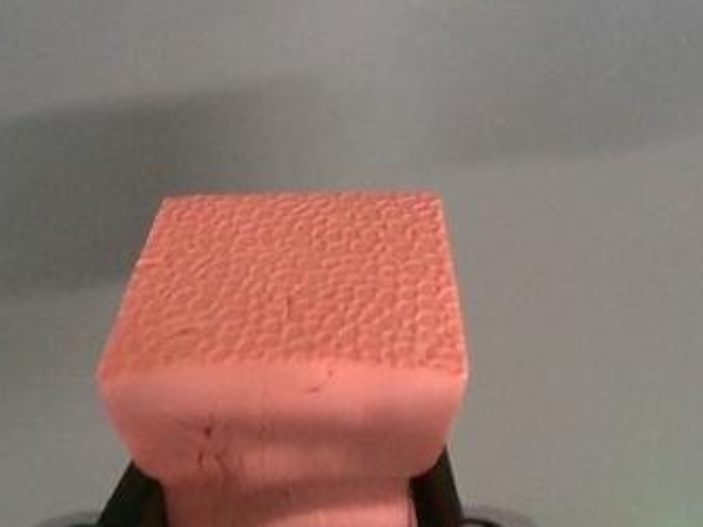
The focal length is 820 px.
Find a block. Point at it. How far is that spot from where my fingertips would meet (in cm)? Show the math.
Where the fingertips would meet: pixel (293, 464), depth ≈ 16.4 cm
Block: pixel (284, 366), depth ≈ 12.3 cm
Ahead = object depth - fingertip depth = 12.3 - 16.4 = -4.1 cm
Right of the fingertips ≈ 0.1 cm
Down from the fingertips ≈ -3.0 cm
Straight-line distance = √(ahead² + right² + down²) = √((-4.1)² + 0.1² + (-3.0)²) = 5.1 cm
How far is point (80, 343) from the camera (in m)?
0.351
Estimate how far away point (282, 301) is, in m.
0.136
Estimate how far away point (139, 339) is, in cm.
12.9
